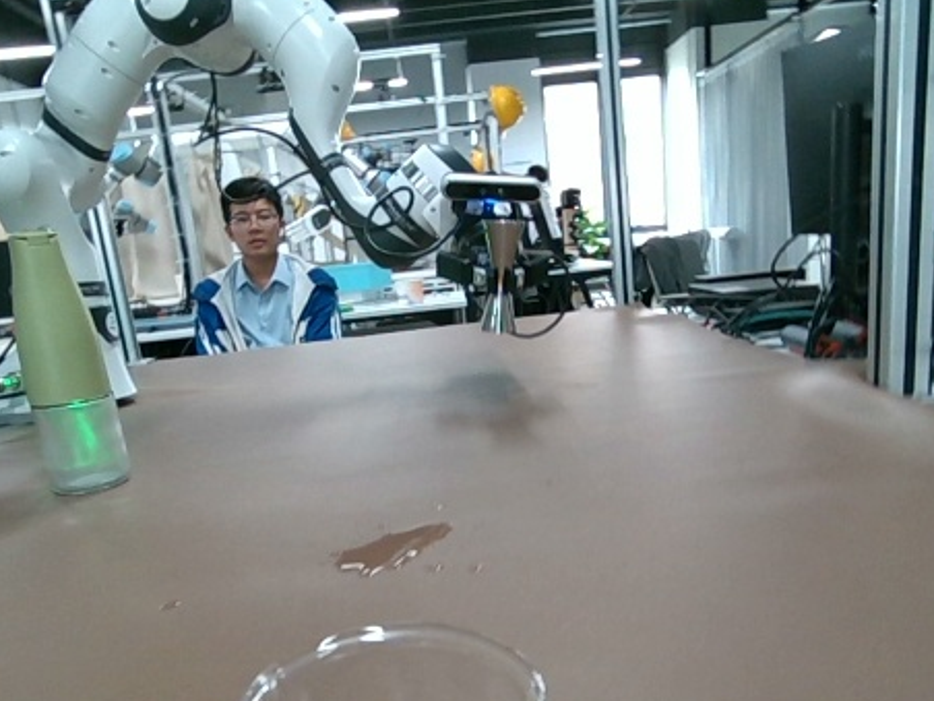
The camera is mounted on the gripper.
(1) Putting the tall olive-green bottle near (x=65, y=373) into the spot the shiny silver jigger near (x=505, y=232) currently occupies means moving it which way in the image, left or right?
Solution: Right.
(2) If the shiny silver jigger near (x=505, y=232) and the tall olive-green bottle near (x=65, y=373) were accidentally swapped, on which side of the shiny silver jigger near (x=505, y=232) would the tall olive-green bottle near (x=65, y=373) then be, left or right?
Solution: Right.
